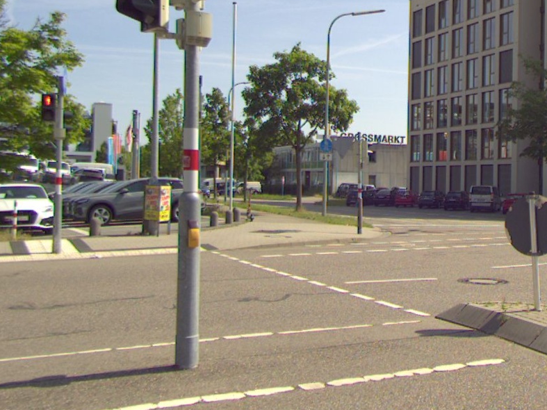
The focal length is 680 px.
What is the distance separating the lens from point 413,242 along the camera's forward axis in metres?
16.4

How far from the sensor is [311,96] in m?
31.8

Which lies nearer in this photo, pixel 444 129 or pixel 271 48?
pixel 271 48

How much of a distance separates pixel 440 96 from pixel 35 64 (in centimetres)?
6064

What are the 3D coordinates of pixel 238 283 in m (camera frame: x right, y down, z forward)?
(-0.43, 1.01, 9.60)

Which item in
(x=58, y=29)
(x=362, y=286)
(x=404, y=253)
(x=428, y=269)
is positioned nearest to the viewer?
(x=362, y=286)

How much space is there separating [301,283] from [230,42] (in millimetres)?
21144

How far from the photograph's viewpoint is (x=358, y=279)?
995 centimetres

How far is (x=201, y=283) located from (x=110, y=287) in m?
1.17

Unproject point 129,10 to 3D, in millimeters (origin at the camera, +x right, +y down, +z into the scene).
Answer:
(-999, -1337, 5057)

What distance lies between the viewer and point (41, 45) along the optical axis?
17.0 metres

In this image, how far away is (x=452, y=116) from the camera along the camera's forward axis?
70.8 m

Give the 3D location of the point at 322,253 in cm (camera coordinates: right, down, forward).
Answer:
(101, 93, 1384)

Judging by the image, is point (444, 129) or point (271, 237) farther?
point (444, 129)

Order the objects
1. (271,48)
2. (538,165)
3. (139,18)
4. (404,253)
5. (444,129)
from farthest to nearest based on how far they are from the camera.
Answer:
(444,129)
(538,165)
(271,48)
(404,253)
(139,18)

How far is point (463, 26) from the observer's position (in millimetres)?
68235

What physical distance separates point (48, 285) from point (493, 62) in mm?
60624

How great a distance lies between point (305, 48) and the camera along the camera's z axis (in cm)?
3318

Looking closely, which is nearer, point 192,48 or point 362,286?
point 192,48

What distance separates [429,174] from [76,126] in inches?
2390

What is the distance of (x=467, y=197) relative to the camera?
48017 mm

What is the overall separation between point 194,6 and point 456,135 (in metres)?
67.3

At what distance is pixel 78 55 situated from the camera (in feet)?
57.9
